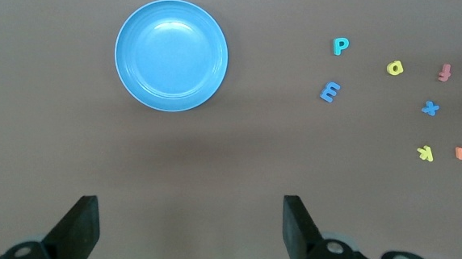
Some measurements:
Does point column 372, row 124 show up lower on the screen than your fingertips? Nope
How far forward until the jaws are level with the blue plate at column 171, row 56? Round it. 16 inches
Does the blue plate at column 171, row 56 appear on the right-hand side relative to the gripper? Nope
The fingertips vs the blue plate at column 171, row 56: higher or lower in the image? Lower
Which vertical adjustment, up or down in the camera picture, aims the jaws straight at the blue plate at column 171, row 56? Up
